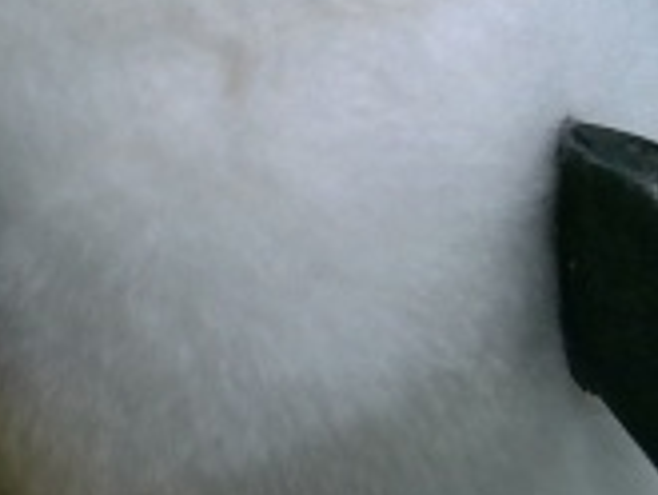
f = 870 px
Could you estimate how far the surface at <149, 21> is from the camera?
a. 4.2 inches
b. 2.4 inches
a.

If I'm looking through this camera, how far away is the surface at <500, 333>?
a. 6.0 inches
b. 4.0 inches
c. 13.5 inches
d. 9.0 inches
b.

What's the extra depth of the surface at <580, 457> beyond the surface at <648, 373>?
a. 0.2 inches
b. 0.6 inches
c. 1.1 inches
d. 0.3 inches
c.

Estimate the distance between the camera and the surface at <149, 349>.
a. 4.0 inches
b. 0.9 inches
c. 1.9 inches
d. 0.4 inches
a.

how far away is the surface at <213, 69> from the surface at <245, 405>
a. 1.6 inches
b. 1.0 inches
a.

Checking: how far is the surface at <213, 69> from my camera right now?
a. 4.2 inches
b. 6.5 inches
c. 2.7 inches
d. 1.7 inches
a.

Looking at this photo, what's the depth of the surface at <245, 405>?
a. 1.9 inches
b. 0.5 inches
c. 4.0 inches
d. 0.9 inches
c.

